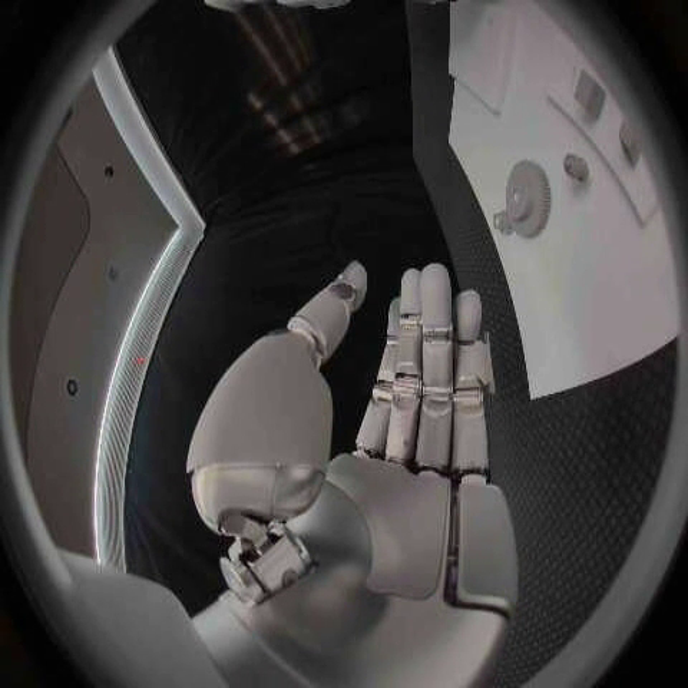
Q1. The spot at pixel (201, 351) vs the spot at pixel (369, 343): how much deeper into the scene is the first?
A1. 0.263 m more distance.

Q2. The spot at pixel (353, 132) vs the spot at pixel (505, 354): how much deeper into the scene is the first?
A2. 0.671 m more distance.

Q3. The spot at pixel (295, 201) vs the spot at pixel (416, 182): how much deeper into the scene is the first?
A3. 0.211 m more distance.

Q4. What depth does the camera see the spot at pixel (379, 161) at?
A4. Maybe 0.962 m.

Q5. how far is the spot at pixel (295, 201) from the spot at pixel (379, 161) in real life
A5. Close to 0.551 m.

